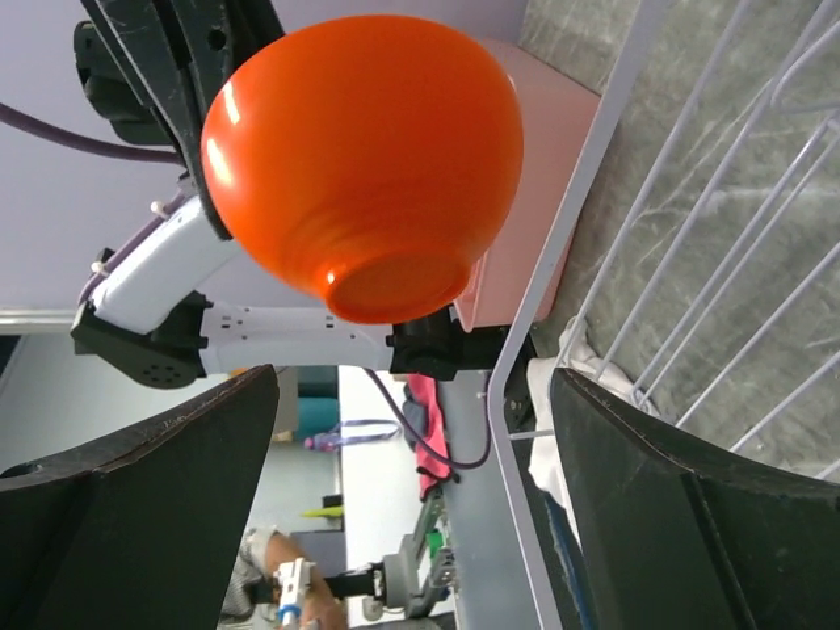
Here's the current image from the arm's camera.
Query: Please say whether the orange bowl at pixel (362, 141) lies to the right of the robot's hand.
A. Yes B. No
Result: B
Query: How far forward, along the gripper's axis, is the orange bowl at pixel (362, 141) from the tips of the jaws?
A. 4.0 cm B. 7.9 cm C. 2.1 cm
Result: A
